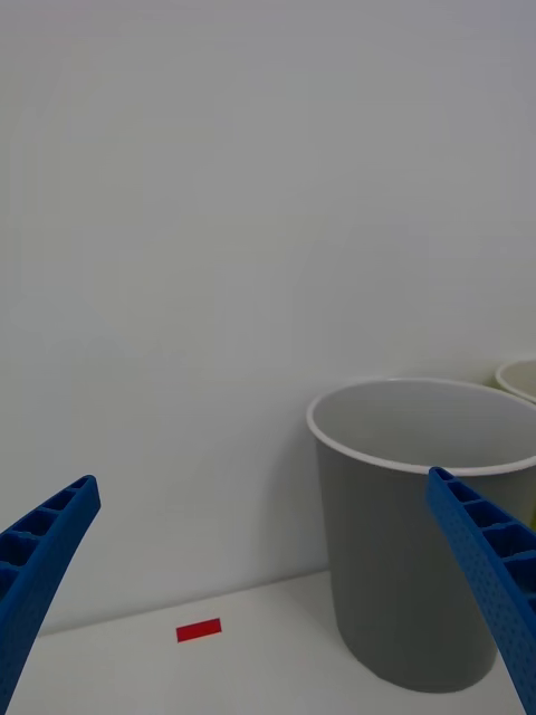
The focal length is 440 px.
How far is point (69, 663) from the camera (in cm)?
43.2
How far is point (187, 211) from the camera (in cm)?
39.5
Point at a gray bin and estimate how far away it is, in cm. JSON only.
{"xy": [414, 525], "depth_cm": 32.0}
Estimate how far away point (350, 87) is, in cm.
41.0
